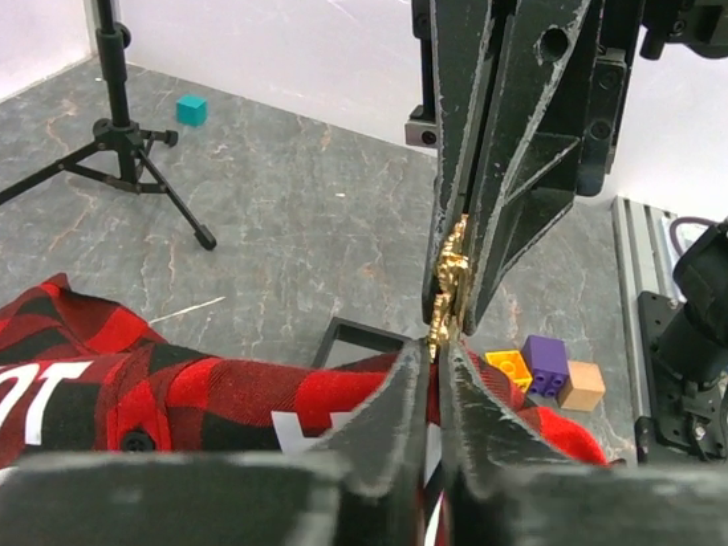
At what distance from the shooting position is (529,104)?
151 mm

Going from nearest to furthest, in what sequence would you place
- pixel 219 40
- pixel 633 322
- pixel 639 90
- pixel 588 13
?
pixel 588 13 < pixel 633 322 < pixel 639 90 < pixel 219 40

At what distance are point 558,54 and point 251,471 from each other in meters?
0.148

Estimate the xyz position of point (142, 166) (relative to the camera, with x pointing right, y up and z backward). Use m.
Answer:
(-0.211, 0.103, -0.589)

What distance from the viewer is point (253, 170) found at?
657mm

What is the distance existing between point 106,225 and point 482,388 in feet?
1.695

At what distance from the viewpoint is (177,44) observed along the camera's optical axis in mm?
798

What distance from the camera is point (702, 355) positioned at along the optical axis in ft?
1.551

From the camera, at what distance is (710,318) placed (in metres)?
0.439

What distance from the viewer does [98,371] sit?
10.24 inches

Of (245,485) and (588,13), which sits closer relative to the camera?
(245,485)

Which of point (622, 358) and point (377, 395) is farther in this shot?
point (622, 358)

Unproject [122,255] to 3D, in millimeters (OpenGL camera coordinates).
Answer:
(-205, 15, -526)

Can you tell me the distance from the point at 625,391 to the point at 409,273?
9.12 inches

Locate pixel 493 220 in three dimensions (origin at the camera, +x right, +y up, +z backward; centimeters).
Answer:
(3.6, 1.4, -15.3)

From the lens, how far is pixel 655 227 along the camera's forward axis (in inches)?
28.06

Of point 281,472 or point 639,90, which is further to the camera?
point 639,90

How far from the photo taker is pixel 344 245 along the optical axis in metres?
0.585

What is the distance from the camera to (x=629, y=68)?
0.178 metres

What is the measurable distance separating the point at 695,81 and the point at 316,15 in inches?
18.42

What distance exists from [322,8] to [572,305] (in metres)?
0.465

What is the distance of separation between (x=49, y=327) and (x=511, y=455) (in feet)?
1.333

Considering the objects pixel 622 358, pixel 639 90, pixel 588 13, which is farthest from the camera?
pixel 639 90
